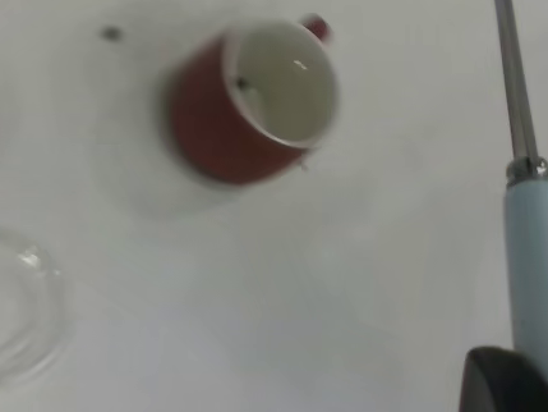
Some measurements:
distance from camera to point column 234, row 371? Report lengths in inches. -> 19.5
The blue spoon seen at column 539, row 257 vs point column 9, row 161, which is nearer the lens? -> blue spoon seen at column 539, row 257
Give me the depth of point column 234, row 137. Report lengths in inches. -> 17.5
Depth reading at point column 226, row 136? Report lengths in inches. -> 17.6
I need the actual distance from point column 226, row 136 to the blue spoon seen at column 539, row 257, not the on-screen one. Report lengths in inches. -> 12.6
